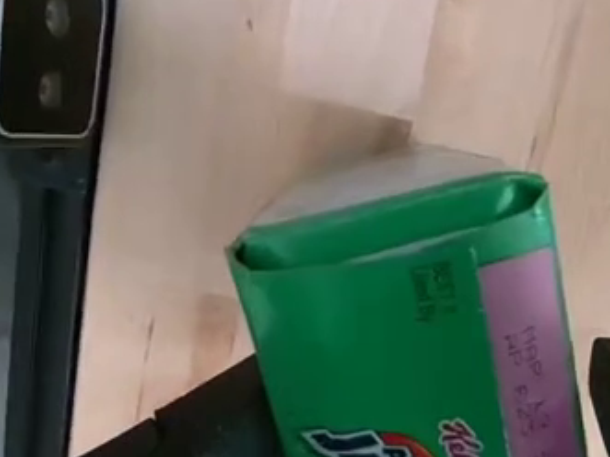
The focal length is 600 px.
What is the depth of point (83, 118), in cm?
16.8
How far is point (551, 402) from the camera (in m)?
0.080
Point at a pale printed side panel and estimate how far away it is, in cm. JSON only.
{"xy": [568, 410], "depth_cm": 8.2}
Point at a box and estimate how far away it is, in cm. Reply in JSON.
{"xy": [402, 387], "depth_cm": 7.7}
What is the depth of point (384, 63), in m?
0.187
